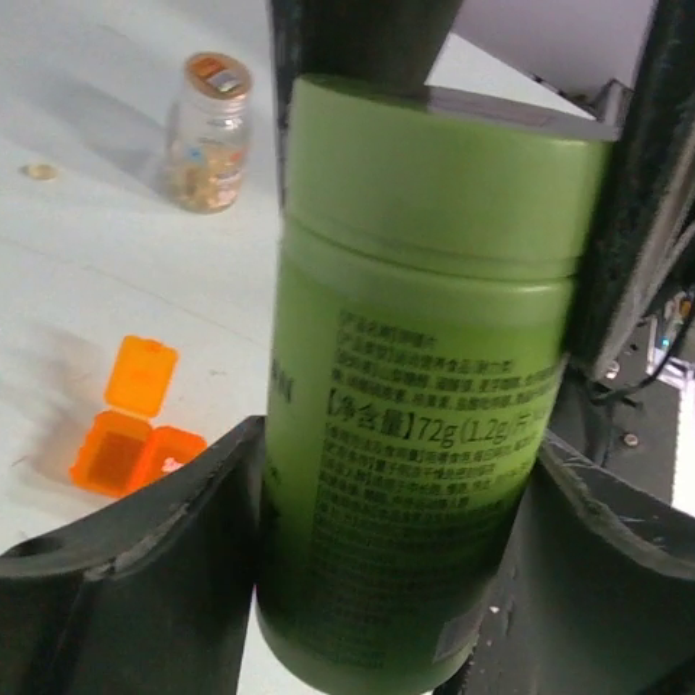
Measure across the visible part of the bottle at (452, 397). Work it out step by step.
Real size ≈ 4.4 cm
Opposite edges: (270, 379), (551, 408)
Size in pixels = √((551 - 270)² + (408 - 379)²) = 282 px
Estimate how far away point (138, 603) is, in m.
0.068
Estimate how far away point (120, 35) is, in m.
0.468
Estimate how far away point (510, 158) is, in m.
0.072
